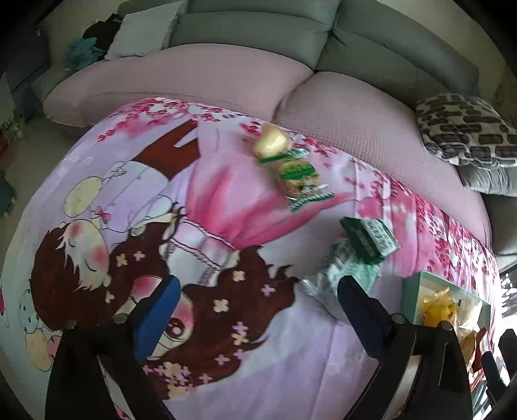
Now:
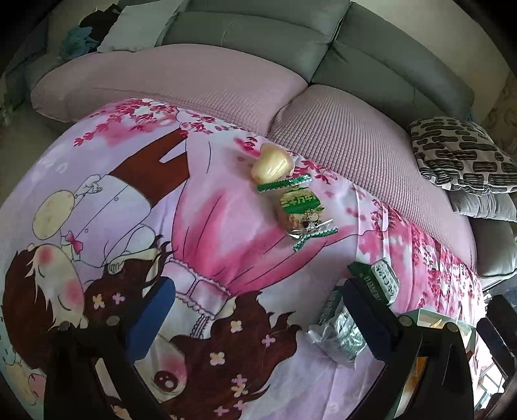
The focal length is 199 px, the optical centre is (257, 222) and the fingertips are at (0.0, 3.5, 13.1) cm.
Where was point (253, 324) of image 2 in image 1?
[254, 274]
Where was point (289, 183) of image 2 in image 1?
[287, 156]
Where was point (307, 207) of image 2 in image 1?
[302, 174]
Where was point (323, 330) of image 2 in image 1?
[317, 279]
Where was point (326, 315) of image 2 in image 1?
[322, 267]
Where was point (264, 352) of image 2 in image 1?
[264, 301]
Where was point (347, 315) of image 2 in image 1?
[340, 266]
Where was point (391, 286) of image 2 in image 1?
[385, 240]
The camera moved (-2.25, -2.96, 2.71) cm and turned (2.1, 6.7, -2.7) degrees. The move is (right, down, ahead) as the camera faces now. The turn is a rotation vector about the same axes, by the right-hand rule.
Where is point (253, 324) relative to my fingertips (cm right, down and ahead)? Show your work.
Same point in image 1: (254, 274)
Lens distortion: too large to triangulate
Estimated depth ≈ 14.7 cm
Right of the camera ≈ -0.3 cm
Down from the camera ≈ 8.3 cm
From the fingertips = (right, down, depth) - fingertips = (-0.3, 8.3, 14.7) - (0.0, 3.5, 13.1) = (-0.3, 4.8, 1.6) cm
Would the fingertips close on that exact spot? no
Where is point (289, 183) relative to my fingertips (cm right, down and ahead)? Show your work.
Same point in image 1: (287, 156)
Lens distortion: small
With the camera's turn undone = (287, 156) rotated by (-2.1, -6.7, 2.7) degrees = (266, 166)
Disparity in x = 266 - 289 = -23 px
Pixels from centre = 266 - 257 = 9 px
Depth = (focal length × move right - pixels from centre × move ahead) / disparity = (199 × (-2.25) - 9 × 2.71) / (-23) = (-447.75 - 24.39) / (-23) = -472.14 / (-23) = 20.5 cm
Right of the camera = (x - centre x) × depth / focal length = (289 - 257) × 20.5 / 199 = 3.3 cm
Down from the camera = (y - centre y) × depth / focal length = (183 - 222) × 20.5 / 199 = -4.0 cm
From the fingertips = (right, down, depth) - fingertips = (3.3, -4.0, 20.5) - (0.0, 3.5, 13.1) = (3.3, -7.5, 7.4) cm
Would the fingertips close on that exact spot? no
